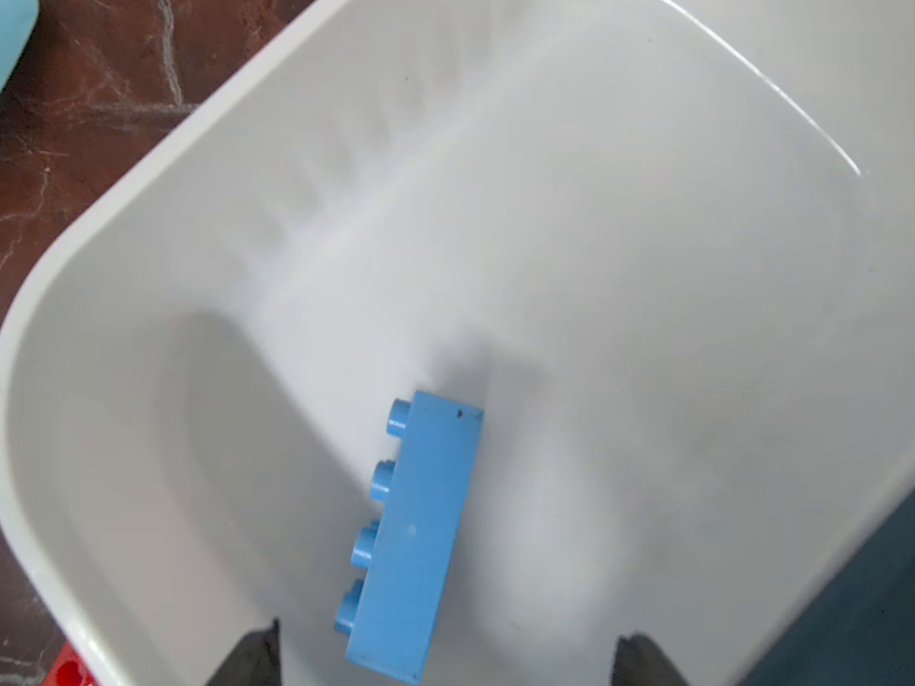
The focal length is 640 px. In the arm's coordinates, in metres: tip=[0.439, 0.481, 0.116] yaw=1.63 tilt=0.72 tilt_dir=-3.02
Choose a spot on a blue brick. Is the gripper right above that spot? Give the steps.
Blue brick: at (420, 486)
Going straight down, the gripper lands at: (445, 590)
Gap right in the image ~ -0.006 m
Gap up in the image ~ 0.023 m
Image right, in the arm's axes = (cos(yaw), sin(yaw)) = (cos(1.63), sin(1.63)) = (-0.059, 0.998)
Image up, in the arm's axes = (-sin(yaw), cos(yaw)) = (-0.998, -0.059)
Move = gap right * image right + gap up * image up = -0.006 * (-0.059, 0.998) + 0.023 * (-0.998, -0.059) = (-0.023, -0.007) m
Target = tip + move = (0.439, 0.481) + (-0.023, -0.007) = (0.416, 0.474) m
Length of the move = sqrt((-0.023)**2 + (-0.007)**2) = 0.024 m
Lined up (within 0.02 m)? 0.024 >= 0.02, so no
